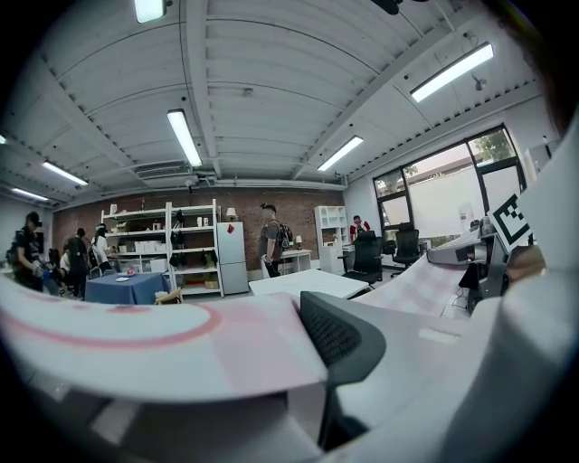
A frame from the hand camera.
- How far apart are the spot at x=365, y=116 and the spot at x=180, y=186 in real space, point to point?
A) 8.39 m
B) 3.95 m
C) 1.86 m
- B
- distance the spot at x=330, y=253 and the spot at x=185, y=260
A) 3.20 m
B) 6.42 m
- A
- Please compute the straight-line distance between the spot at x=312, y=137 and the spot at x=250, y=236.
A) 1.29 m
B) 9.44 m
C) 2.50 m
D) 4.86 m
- C
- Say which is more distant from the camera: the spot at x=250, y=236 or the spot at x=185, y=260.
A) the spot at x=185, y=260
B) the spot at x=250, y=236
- B
